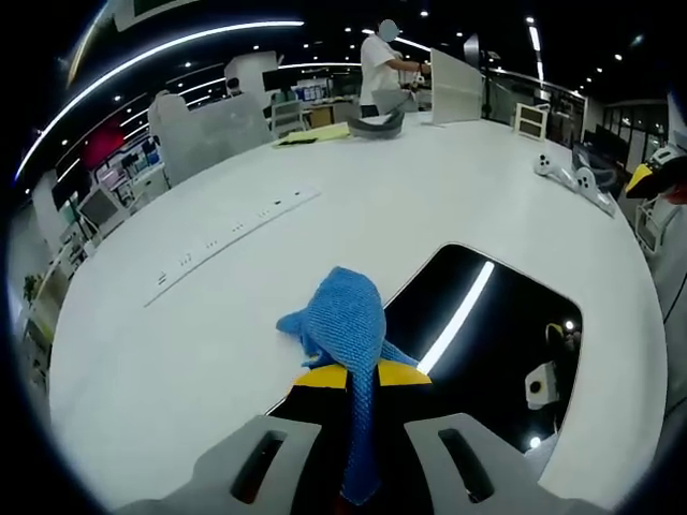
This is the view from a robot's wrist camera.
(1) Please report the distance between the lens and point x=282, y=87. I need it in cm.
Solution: 276.4 centimetres
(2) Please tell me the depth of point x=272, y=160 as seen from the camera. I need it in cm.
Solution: 52.5 centimetres
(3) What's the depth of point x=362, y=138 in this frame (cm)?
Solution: 59.9 centimetres
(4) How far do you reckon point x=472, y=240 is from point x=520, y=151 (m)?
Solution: 0.605 metres
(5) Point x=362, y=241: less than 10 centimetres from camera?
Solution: No
